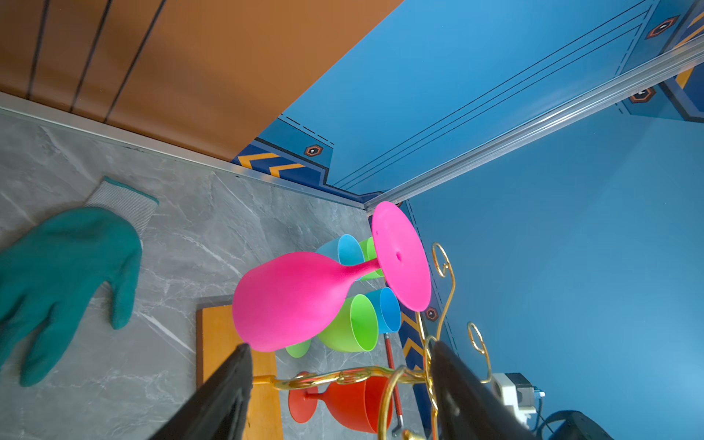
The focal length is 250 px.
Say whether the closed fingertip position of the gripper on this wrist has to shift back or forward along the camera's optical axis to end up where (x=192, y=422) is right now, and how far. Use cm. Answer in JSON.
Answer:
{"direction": "back", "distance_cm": 3.6}

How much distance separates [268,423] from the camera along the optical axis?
1.243 ft

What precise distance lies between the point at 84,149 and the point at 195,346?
0.292 metres

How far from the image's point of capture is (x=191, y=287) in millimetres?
377

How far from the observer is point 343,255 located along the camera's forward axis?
1.619ft

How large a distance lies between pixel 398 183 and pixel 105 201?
77.5 cm

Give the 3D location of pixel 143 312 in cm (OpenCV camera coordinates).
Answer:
(-26.1, 11.8, 32.2)

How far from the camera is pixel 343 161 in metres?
0.665

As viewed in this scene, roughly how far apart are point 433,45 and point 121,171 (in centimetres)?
51.1

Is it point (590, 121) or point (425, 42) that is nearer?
point (425, 42)

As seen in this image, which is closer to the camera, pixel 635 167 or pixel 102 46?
pixel 102 46

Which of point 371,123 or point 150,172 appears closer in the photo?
point 150,172

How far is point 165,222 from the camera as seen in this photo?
380mm

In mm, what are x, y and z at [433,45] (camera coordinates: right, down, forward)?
(149, -261, 405)

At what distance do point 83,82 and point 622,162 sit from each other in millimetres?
1079

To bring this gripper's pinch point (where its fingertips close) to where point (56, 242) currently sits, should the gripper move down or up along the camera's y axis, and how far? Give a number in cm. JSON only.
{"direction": "up", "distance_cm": 2.4}

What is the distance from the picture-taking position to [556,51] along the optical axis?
48.6cm

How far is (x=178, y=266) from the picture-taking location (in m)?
0.372

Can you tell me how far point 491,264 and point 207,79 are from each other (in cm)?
83.0

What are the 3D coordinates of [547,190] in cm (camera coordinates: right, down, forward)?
(57.8, -6.8, 69.8)

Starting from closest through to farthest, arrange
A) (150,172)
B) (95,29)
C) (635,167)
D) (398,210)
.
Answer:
(398,210) → (95,29) → (150,172) → (635,167)

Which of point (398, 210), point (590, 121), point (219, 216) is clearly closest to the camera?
point (398, 210)

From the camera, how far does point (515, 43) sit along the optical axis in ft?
1.451

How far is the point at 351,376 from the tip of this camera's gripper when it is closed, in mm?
202

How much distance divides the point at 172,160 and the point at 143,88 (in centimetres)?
11.0

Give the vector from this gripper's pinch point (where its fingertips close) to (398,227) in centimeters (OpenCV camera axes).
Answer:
(4.3, -4.3, 9.7)

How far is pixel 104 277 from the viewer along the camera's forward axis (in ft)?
0.952
